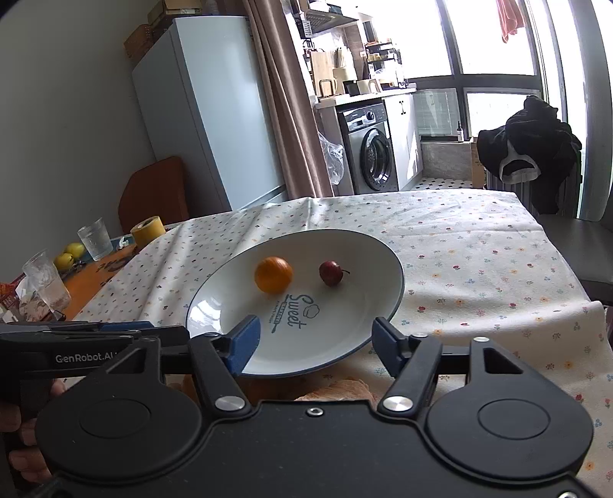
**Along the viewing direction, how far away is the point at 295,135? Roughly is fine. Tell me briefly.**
Looks like 47 in.

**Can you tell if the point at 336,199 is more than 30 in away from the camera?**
no

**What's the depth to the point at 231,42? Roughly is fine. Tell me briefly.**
About 36 in.

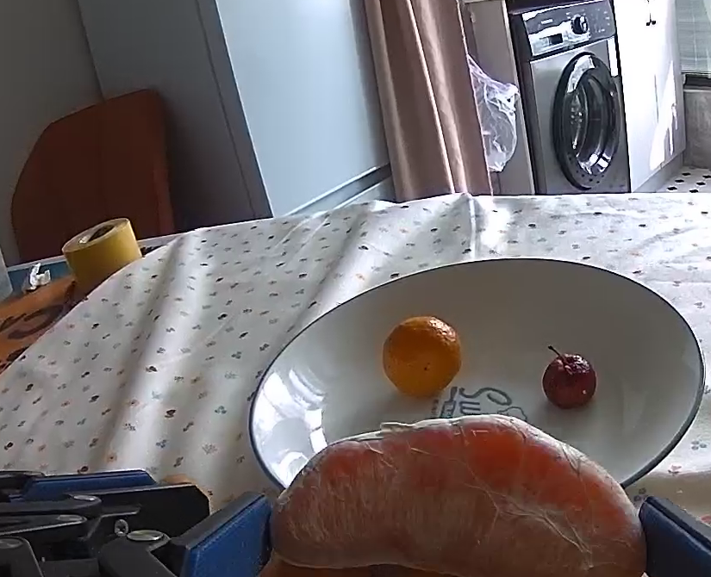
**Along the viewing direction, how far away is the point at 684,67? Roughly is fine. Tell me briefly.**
Looks like 97 in.

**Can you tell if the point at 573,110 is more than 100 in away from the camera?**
no

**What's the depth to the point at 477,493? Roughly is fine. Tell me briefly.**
About 5 in.

